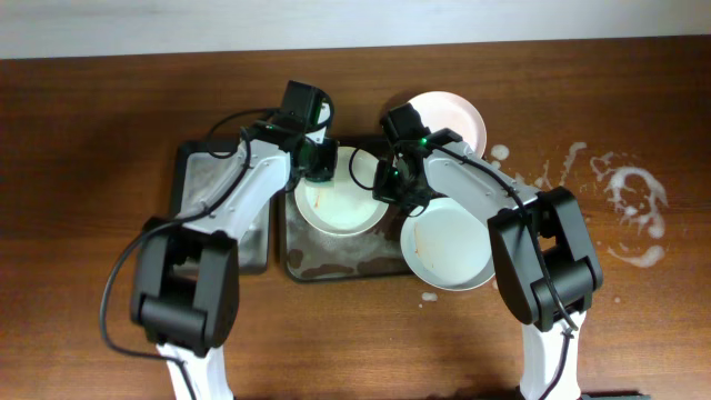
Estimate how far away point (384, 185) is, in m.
0.86
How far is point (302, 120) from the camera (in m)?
0.71
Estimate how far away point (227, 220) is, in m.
0.52
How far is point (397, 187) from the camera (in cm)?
84.1
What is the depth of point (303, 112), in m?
0.71
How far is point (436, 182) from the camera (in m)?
0.68
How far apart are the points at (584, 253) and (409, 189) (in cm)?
34.2
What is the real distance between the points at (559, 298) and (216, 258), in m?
0.35
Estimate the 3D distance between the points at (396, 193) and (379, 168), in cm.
5.3
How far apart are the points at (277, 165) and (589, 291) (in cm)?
37.8
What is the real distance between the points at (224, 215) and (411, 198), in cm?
40.8
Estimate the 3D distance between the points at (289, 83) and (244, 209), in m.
0.23
